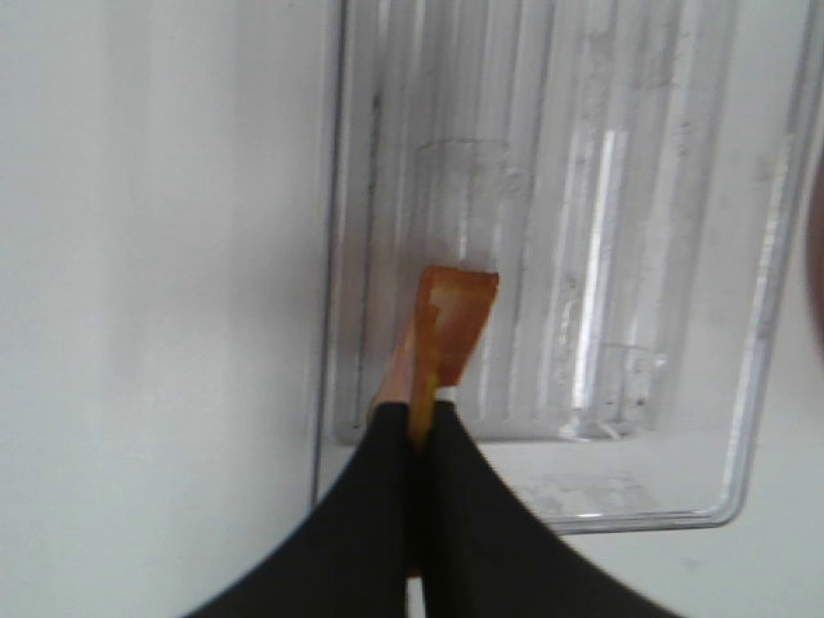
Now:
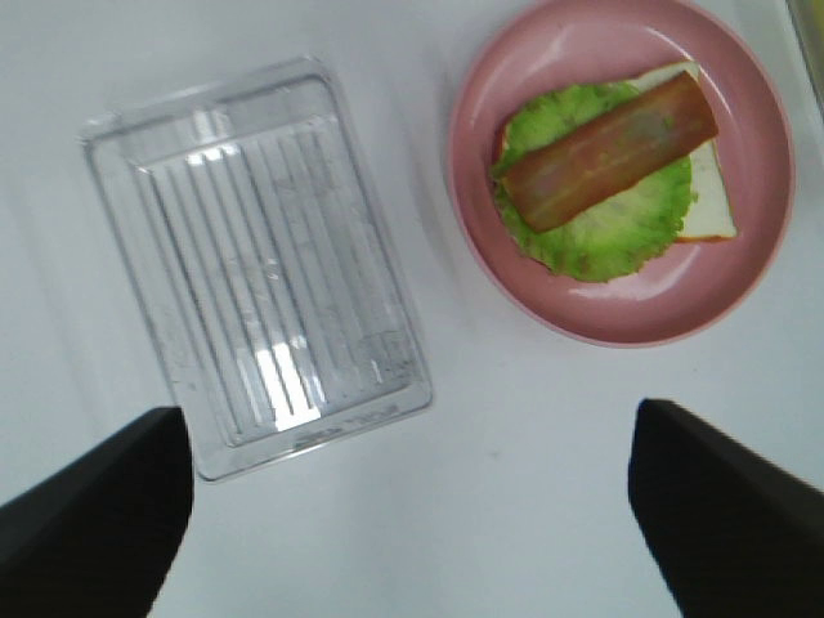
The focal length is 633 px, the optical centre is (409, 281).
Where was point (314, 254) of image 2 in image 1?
[588, 183]
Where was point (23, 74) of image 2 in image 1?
out of view
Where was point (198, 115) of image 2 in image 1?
out of view
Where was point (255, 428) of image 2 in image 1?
hidden
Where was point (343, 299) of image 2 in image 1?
[597, 272]
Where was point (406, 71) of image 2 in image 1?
out of view
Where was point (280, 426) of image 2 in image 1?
hidden
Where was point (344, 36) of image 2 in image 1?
out of view
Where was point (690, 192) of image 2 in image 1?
out of view
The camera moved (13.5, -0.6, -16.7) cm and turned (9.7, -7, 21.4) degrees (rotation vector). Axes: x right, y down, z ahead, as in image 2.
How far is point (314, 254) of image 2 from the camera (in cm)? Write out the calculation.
Match in image 1: (588, 183)
Lens distortion: small
Without the rotation = (588, 183) rotated by (-9.7, 7, -21.4) degrees = (639, 213)
Disparity in x = 639 − 314 = 325 px
Pixels from centre = 639 − 409 = 230 px
Depth = (focal length × move right − pixels from centre × move ahead) ÷ disparity = (633 × 13.5 − 230 × (-16.7)) ÷ 325 = (8545.5 − (-3841)) ÷ 325 = 12386.5 ÷ 325 = 38.1 cm
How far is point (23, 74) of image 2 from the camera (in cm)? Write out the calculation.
Match in image 1: out of view, so can't triangulate
Estimated depth ≈ 36.9 cm
